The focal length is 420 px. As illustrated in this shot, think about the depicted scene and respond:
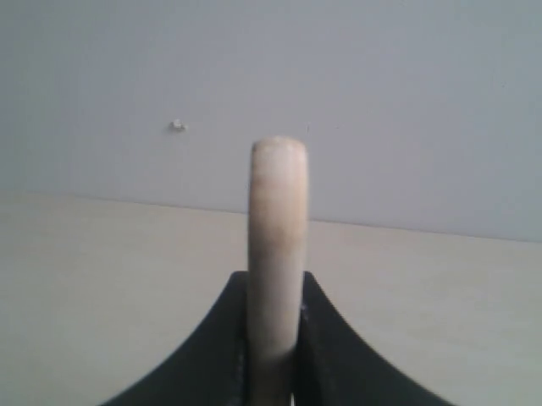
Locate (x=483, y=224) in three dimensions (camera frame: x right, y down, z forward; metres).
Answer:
(0.228, 0.040, 0.448)

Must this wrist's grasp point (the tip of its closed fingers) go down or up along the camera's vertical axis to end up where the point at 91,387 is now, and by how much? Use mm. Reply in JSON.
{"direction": "down", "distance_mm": 132}

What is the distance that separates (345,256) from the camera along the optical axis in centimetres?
45.3

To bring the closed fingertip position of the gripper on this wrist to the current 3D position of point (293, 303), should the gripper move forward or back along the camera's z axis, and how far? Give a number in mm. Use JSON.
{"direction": "back", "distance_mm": 38}

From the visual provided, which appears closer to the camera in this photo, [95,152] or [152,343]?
[152,343]

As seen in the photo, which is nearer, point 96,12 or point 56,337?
point 56,337

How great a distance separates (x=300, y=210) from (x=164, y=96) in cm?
47.7

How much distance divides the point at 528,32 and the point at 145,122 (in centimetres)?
42.9

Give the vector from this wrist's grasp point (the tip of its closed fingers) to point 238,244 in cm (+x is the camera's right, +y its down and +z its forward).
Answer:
(-3.7, 3.7, 37.8)

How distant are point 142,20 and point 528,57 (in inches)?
15.39

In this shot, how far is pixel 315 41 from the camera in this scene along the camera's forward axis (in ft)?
1.373

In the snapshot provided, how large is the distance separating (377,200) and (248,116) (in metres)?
0.178

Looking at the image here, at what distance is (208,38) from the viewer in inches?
18.06

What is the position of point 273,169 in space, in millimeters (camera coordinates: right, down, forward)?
(1, -3, 74)

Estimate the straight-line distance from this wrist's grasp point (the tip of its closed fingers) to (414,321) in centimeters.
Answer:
28.7

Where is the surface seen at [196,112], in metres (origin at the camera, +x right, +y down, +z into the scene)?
(-0.090, -0.092, 0.512)

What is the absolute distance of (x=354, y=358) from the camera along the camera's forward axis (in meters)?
0.076

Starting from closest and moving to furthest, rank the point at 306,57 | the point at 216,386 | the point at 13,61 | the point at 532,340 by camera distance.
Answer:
the point at 216,386 → the point at 532,340 → the point at 306,57 → the point at 13,61

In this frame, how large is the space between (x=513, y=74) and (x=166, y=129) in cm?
38.9

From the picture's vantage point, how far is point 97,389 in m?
0.342

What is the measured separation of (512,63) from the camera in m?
0.367

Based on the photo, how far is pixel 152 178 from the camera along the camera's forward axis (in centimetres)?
59.1

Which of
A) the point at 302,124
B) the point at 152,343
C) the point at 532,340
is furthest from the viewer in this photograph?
the point at 302,124

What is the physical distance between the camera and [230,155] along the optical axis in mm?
524

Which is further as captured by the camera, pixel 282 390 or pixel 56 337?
pixel 56 337

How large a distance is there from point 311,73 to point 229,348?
0.392 meters

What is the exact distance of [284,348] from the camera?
84 mm
